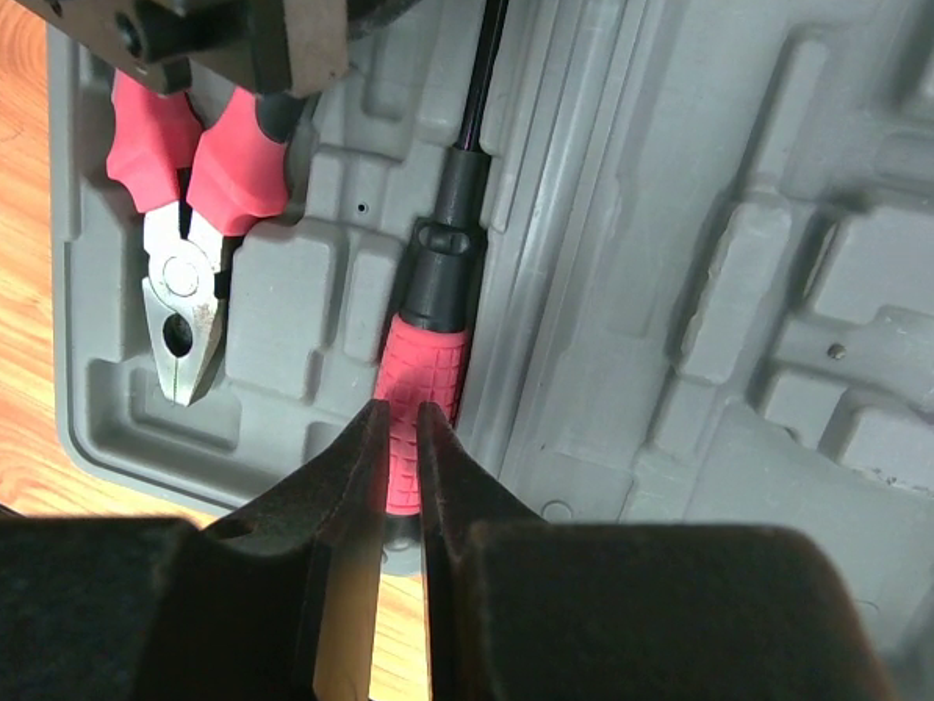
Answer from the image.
### Is the pliers at (230, 163) to the gripper's left or to its right? Tell me briefly.
Easy: left.

### Which direction and how far sideways to align the fingertips with the screwdriver at (424, 357)? Tell me briefly.
Maybe 0.2 inches to the right.

### Exercise: find the lateral displacement from the fingertips to the moulded grey case at (703, 346). Tell me briefly.
Roughly 2.7 inches to the right.

